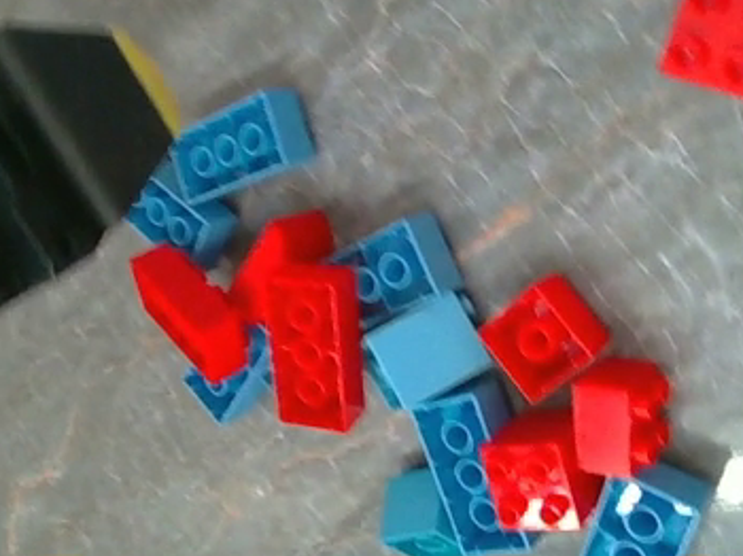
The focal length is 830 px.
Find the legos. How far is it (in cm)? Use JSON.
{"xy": [410, 376], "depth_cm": 31.0}
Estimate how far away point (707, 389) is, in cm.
28.2
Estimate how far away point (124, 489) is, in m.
0.496
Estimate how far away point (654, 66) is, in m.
0.268
